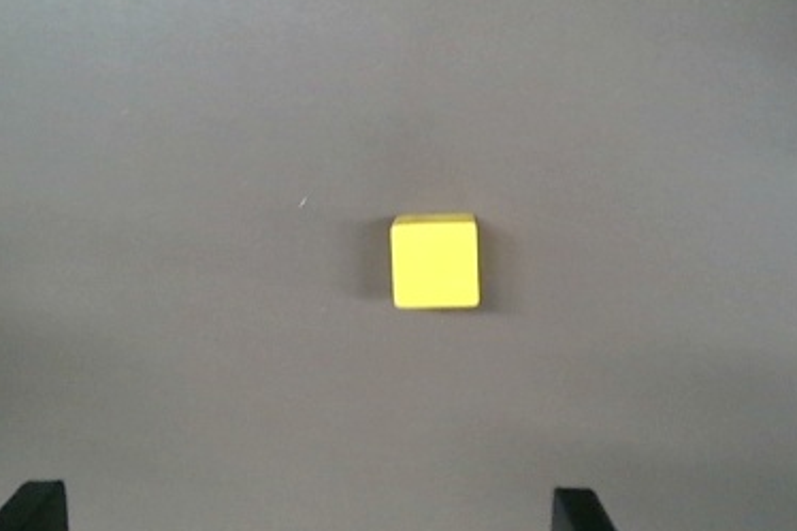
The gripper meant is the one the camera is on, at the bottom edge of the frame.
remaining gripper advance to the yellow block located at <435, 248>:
12.5 inches
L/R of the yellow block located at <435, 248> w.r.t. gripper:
right
